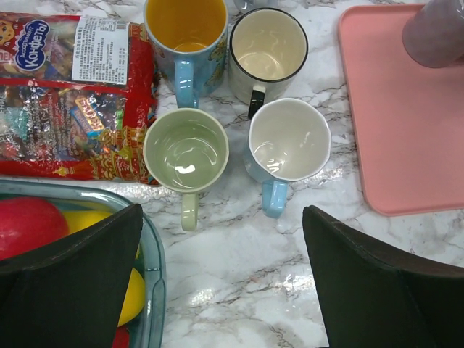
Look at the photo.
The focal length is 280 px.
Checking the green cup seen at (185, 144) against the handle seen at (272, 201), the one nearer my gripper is the handle.
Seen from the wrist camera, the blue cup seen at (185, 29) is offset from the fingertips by 0.048 metres to the left.
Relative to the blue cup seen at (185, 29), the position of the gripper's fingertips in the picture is lower.
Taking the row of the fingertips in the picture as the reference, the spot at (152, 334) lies below it.
